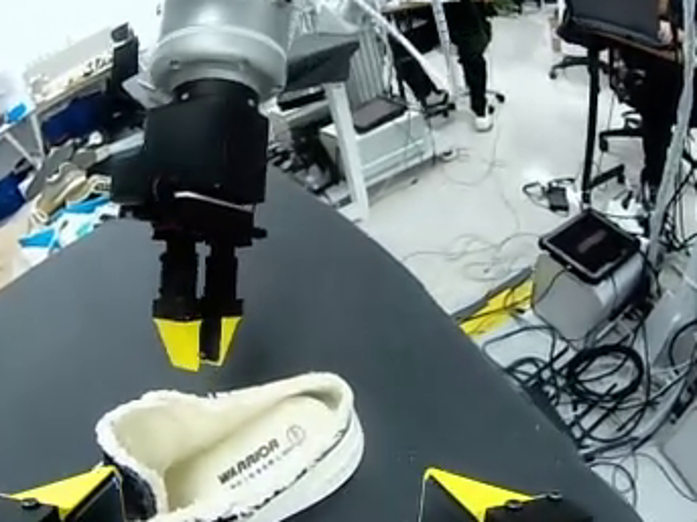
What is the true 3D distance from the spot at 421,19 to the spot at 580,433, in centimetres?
My estimate is 213.8 centimetres.
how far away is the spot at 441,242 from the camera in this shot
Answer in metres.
Approximately 1.661 metres.
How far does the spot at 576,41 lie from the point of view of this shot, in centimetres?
Approximately 276.3 centimetres.
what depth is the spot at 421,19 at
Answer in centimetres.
That's 211.1 centimetres.
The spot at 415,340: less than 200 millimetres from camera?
no
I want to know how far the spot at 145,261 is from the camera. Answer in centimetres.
Depth: 52.6 centimetres.
